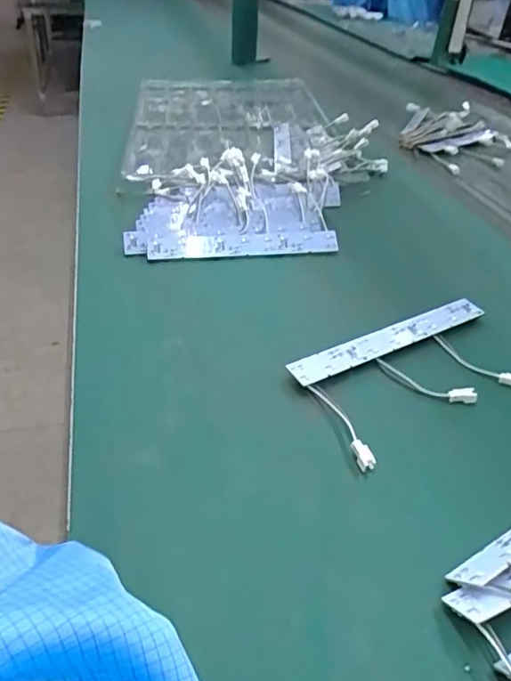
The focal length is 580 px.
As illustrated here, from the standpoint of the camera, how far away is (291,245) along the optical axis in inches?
23.42

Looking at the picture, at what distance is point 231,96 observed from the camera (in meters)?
1.080

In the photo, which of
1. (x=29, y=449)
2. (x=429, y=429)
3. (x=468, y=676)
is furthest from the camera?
(x=29, y=449)

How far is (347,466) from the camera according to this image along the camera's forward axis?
375 mm

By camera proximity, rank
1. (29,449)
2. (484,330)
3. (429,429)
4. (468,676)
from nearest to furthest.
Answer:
(468,676)
(429,429)
(484,330)
(29,449)

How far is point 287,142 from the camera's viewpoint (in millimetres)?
826

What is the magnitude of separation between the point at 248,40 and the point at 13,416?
1034 millimetres

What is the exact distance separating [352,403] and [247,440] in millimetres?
85

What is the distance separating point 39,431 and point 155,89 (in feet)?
2.603

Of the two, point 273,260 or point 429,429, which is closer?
point 429,429

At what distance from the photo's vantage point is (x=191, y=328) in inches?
19.57

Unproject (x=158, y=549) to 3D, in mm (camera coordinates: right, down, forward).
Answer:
(-53, 112, 315)

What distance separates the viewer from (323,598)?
308 millimetres

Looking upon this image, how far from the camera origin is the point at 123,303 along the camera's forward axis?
1.707ft

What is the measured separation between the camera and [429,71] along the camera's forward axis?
4.552ft

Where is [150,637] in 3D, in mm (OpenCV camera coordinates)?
(-42, 120, 237)

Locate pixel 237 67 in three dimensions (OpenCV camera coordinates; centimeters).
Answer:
(-4.2, -62.5, 130.0)

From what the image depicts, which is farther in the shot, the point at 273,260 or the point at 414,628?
the point at 273,260

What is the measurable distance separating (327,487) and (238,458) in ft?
0.190

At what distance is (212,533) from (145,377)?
153 millimetres

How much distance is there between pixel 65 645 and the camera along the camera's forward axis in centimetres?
22.0

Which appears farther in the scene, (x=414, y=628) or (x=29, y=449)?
(x=29, y=449)

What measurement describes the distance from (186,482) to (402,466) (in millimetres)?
139
